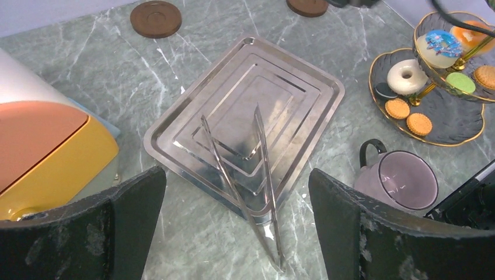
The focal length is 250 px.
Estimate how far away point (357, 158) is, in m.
0.463
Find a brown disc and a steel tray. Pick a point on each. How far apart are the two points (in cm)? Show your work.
Brown disc: pixel (155, 16), depth ≈ 56.2 cm
Steel tray: pixel (258, 75), depth ≈ 52.4 cm
Gap in the image plane ≈ 27.2 cm
Depth gap = 56.2 − 52.4 = 3.8 cm
Total distance = √(gap in the image plane² + depth gap²) = √(27.2² + 3.8²) = 27.5 cm
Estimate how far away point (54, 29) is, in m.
0.527
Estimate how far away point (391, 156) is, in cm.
38.0
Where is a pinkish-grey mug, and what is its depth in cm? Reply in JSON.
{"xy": [397, 181], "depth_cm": 41.3}
